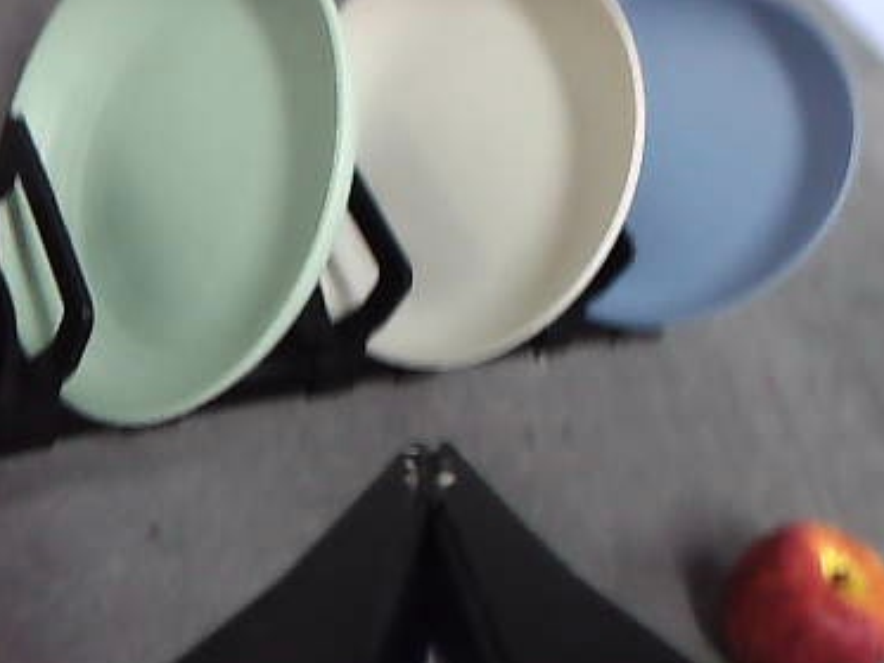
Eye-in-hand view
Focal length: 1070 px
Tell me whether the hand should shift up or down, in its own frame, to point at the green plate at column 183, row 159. down
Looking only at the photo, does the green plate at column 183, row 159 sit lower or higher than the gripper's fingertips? higher
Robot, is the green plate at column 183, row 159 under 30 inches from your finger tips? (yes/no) yes
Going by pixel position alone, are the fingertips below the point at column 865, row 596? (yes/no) no
